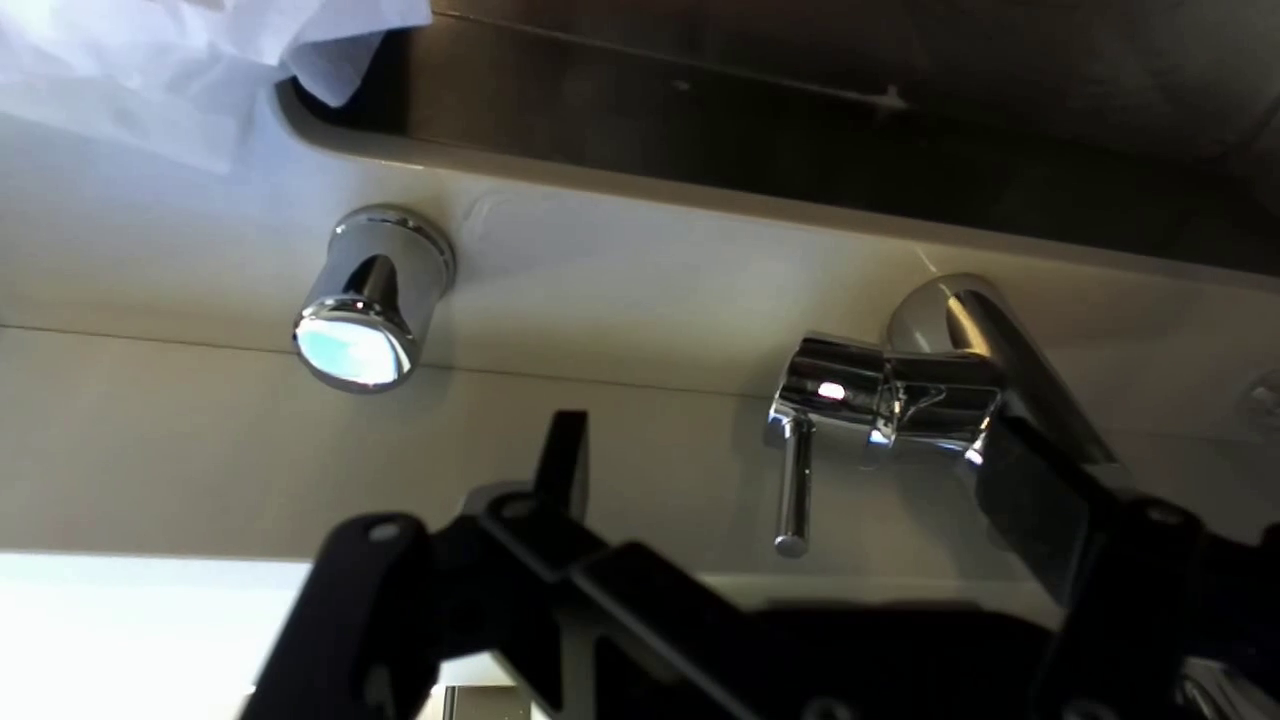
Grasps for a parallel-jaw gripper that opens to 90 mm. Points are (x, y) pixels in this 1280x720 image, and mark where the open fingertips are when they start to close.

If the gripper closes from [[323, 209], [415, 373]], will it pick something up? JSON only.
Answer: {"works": true}

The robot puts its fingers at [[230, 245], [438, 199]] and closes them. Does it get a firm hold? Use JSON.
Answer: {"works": false, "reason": "slips"}

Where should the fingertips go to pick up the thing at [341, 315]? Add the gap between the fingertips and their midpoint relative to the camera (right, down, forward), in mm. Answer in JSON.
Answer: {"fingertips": [[277, 268], [461, 316]], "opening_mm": 64, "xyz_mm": [-98, -25, 265]}

